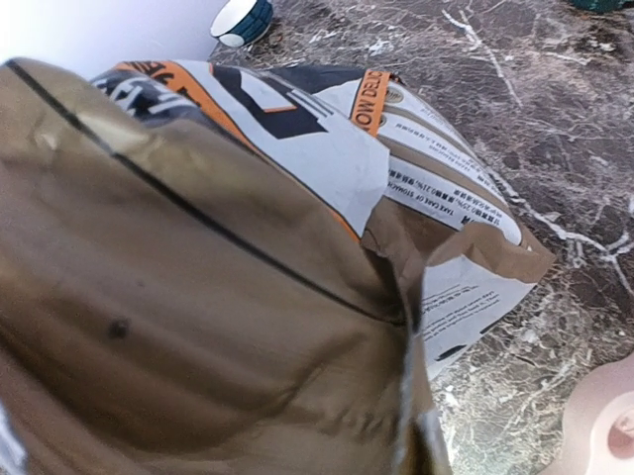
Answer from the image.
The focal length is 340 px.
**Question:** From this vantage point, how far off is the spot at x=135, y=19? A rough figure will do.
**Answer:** 50 centimetres

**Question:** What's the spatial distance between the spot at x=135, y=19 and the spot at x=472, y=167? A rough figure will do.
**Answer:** 67 centimetres

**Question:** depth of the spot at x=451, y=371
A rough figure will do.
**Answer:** 24 centimetres

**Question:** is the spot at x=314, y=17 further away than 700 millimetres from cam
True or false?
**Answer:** false

